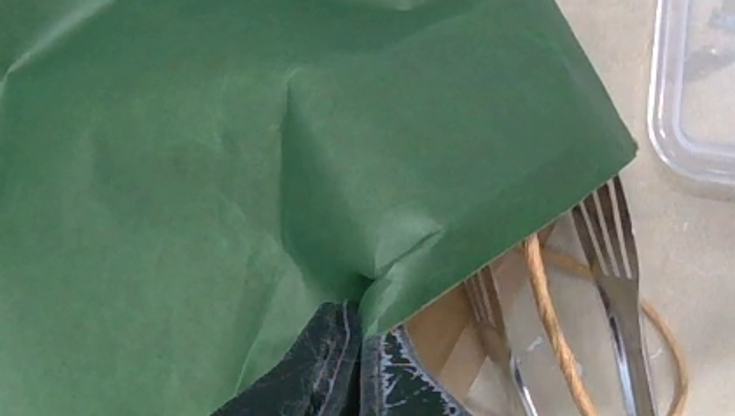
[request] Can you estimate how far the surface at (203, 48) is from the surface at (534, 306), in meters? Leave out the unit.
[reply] 0.176
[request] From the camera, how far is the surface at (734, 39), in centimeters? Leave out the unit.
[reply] 33.8
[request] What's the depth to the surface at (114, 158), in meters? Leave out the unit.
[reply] 0.260
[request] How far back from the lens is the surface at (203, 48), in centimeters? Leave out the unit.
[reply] 25.5
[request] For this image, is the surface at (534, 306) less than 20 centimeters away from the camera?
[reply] No
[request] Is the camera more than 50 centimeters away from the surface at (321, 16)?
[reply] No
